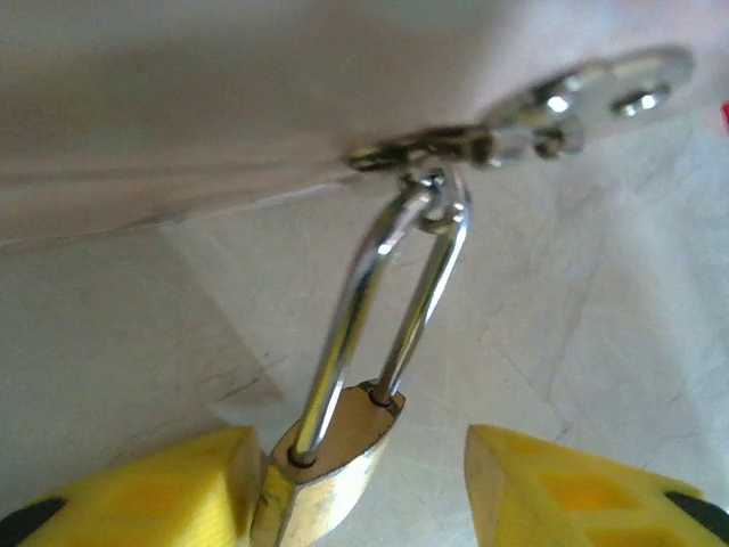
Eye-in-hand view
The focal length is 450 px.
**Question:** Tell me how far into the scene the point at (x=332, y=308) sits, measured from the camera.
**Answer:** Around 4.3 inches.

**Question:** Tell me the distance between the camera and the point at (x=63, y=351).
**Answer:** Maybe 3.1 inches.

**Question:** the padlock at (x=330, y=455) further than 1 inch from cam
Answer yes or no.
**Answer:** Yes

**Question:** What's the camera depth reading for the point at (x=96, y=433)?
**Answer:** The depth is 3.1 inches.

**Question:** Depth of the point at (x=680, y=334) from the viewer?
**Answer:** I'd say 9.0 inches.

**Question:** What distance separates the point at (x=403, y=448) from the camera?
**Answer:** Looks like 4.7 inches.

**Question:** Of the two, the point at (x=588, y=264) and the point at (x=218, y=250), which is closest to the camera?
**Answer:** The point at (x=218, y=250) is closest.

